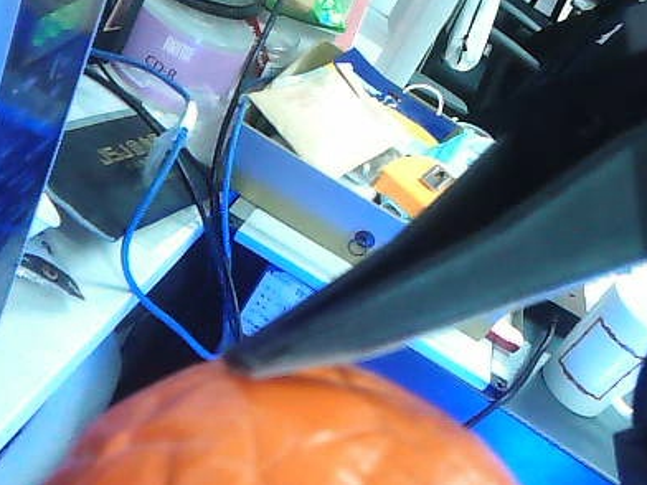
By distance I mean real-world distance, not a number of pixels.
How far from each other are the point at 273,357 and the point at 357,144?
629mm

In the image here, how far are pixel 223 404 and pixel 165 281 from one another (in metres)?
0.612

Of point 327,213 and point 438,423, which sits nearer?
point 438,423

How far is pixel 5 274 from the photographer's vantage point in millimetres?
396

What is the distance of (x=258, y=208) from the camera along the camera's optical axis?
68.0 centimetres

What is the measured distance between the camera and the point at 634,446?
0.144m

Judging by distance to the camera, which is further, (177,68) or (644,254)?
(177,68)

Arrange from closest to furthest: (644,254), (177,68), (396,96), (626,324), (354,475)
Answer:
(354,475)
(644,254)
(626,324)
(177,68)
(396,96)

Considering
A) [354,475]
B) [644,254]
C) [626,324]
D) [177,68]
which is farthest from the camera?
[177,68]

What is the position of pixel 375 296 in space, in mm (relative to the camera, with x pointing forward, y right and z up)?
(97, 7, -7)

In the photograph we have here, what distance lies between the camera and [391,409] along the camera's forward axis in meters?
0.092

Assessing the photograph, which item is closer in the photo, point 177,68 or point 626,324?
point 626,324

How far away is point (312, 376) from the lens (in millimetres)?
96

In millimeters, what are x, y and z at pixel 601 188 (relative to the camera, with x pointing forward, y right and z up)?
(103, 39, 7)

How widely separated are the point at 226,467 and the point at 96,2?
0.275 metres

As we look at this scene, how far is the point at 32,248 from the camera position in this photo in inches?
19.39

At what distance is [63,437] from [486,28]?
65.88 inches

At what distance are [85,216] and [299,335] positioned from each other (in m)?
0.441

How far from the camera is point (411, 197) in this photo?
27.22 inches

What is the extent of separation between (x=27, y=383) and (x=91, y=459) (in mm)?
383

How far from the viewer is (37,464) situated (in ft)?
2.208

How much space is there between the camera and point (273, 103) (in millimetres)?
682

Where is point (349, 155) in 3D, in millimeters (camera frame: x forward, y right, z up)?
(697, 24, 80)
